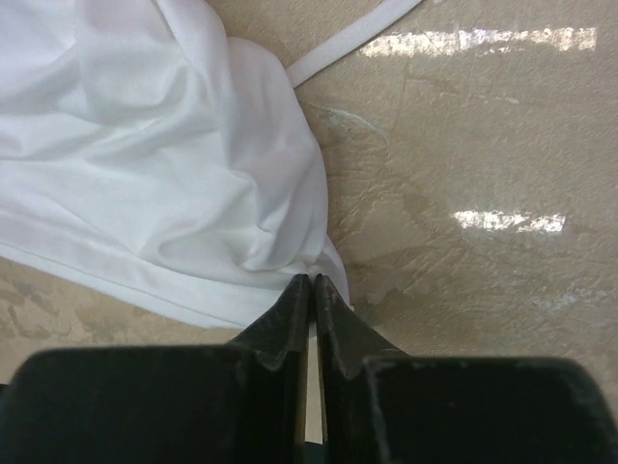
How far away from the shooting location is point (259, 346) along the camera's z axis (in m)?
0.079

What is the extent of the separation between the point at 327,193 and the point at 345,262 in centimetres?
3.3

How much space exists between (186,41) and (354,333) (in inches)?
3.76

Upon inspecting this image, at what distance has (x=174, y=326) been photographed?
0.196 metres

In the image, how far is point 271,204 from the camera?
5.17 inches

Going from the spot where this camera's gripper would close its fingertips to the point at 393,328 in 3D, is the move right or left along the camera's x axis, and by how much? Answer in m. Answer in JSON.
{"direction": "right", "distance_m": 0.035}

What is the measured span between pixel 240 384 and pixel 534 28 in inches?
5.56

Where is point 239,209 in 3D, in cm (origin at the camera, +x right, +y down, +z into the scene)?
(-2.9, -1.1, 14.3)

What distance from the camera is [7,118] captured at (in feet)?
0.504

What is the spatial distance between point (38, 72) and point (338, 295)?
0.128 m

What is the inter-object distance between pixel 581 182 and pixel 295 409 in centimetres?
12.7

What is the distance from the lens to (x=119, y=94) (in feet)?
0.397

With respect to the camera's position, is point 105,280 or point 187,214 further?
point 105,280

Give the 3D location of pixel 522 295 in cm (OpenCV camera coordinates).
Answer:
(8.1, 2.3, 14.9)

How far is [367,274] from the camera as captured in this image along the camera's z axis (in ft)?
0.530

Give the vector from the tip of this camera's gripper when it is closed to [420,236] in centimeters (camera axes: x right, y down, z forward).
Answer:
(4.3, -1.9, 0.2)

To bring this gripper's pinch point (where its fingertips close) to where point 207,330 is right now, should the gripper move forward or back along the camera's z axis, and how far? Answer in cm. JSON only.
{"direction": "forward", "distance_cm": 4.1}

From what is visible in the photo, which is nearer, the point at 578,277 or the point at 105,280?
the point at 578,277

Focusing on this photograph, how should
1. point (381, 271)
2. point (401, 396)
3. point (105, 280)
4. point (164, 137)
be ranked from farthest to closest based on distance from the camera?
point (105, 280) > point (381, 271) > point (164, 137) > point (401, 396)

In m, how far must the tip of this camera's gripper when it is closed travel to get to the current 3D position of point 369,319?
0.036

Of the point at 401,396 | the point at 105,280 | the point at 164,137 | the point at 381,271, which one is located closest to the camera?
the point at 401,396

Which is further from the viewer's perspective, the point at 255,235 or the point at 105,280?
the point at 105,280

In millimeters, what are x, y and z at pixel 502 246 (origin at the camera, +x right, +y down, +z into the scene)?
(71, 3, 145)

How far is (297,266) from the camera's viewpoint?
0.146 m

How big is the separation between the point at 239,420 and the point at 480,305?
141 mm

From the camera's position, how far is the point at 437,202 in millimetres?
145

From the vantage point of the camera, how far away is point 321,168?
14.1 centimetres
